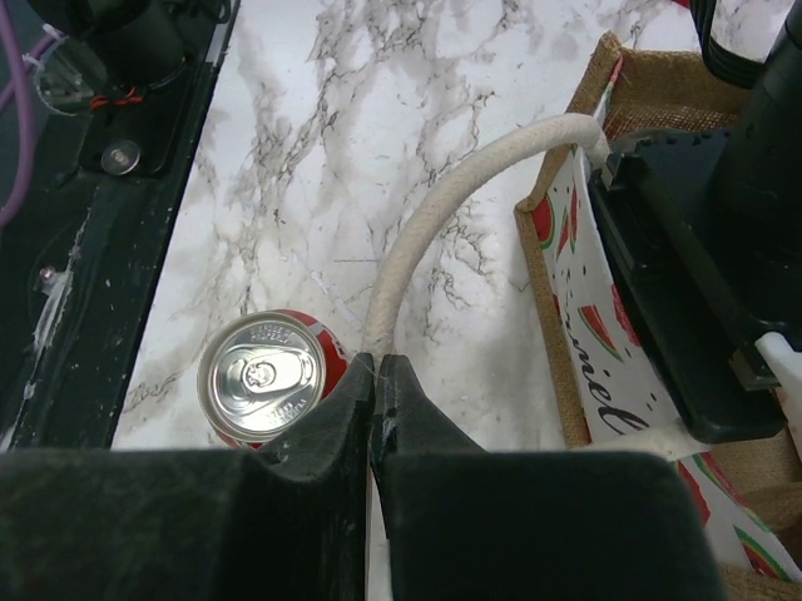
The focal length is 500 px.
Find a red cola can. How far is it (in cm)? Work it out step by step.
Location: (271, 363)
Edge pixels: (204, 414), (326, 328)
Size in pixels = √((326 - 204)² + (414 - 328)²) = 149 px
Physical size ≈ 6.1 cm
Depth = focal length · physical size / size in pixels = 500 · 6.1 / 149 = 20.5 cm
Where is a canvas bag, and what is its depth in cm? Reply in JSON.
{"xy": [583, 309], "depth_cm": 20.9}
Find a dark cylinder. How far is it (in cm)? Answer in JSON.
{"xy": [756, 184], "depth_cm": 12.2}
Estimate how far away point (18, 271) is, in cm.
35.0
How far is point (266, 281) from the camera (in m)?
0.339
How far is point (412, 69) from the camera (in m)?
0.384
